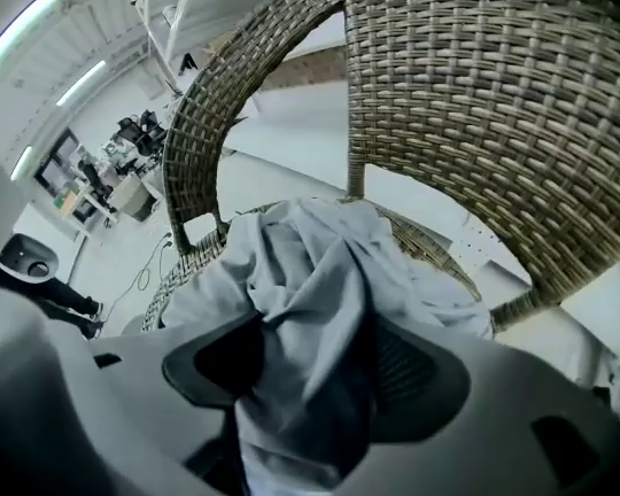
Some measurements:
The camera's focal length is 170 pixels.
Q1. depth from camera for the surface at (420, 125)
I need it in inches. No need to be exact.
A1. 4in

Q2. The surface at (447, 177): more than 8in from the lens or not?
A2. no

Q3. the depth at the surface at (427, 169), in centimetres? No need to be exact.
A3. 14cm

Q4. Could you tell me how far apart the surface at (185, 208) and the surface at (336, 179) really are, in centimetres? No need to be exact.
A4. 50cm

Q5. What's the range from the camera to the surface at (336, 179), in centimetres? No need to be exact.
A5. 59cm

